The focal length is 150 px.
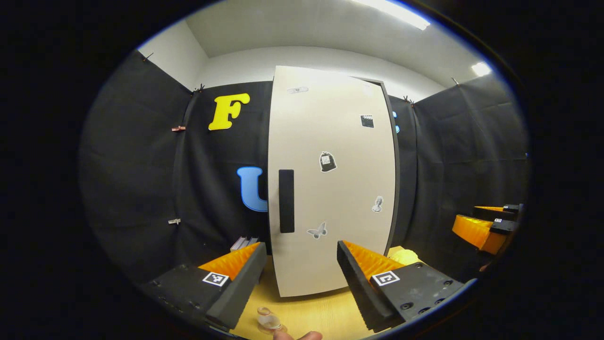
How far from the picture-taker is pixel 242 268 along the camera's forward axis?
8.6cm

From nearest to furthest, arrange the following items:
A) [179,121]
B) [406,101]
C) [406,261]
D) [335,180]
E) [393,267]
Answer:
[393,267]
[335,180]
[406,261]
[179,121]
[406,101]

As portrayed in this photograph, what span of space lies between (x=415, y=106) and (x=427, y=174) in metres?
0.769

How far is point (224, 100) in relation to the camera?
89.2cm

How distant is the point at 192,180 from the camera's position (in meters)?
0.842

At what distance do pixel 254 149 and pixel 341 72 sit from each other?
100.6 cm

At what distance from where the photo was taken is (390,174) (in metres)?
0.391

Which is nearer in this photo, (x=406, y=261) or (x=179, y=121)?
(x=406, y=261)

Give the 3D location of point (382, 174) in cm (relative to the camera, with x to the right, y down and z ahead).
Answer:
(23.6, 0.8, 39.2)

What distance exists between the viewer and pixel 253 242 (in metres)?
0.606

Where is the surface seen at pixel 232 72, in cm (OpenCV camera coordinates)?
(-58.2, -96.6, 92.3)

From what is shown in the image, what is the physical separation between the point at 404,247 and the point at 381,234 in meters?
1.163

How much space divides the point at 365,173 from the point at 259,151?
685 mm

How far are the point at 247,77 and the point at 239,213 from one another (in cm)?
116.9

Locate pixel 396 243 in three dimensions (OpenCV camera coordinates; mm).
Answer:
(879, 748, 1041)

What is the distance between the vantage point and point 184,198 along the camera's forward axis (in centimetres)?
81.6

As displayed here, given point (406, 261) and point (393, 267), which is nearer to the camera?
point (393, 267)

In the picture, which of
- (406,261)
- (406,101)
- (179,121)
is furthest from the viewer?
(406,101)

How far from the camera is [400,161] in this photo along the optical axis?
104.2 centimetres

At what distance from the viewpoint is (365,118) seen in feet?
1.285

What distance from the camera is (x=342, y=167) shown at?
387 mm

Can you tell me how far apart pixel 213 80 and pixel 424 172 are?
81.55 inches

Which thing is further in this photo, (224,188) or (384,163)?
(224,188)
